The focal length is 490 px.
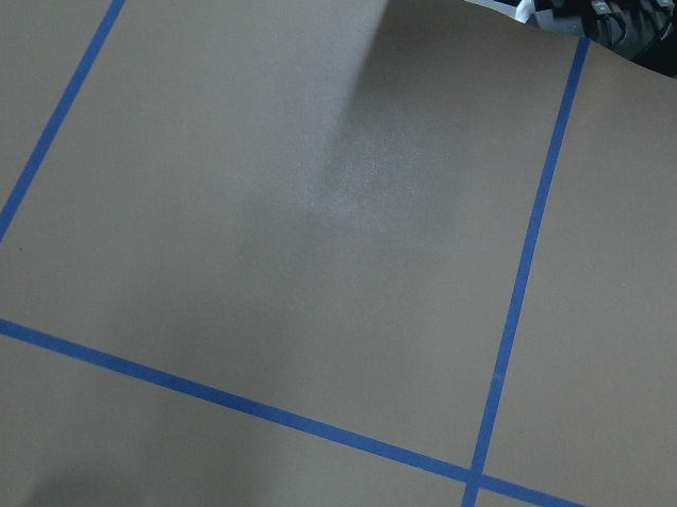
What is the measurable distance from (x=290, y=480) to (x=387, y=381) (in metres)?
0.102

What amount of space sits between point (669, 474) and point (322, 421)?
11.14 inches

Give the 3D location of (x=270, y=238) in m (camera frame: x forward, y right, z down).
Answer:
(0.393, -0.054, -0.012)

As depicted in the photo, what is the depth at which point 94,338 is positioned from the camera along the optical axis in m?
0.364

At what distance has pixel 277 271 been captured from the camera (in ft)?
1.276

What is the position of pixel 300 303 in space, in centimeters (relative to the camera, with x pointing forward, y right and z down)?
(38.6, -3.0, 3.9)

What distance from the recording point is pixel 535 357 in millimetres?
398

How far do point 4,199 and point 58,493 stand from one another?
0.221 meters

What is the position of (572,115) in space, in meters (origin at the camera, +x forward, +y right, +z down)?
(0.445, 0.212, -0.126)

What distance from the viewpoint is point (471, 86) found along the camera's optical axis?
0.440m

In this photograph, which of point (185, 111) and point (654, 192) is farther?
point (654, 192)

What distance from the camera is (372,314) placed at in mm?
391

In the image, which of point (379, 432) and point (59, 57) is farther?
point (59, 57)

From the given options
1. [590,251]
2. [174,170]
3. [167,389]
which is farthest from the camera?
[590,251]

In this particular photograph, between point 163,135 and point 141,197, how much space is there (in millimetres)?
55

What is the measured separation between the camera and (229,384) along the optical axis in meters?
0.368

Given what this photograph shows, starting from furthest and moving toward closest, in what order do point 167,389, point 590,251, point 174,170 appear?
point 590,251 → point 174,170 → point 167,389

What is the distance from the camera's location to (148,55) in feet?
1.352

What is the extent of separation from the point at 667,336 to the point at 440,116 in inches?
10.61

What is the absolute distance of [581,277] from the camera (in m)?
0.416

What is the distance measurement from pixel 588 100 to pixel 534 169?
9.0cm

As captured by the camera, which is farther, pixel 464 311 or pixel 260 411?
pixel 464 311

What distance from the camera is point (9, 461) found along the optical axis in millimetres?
342
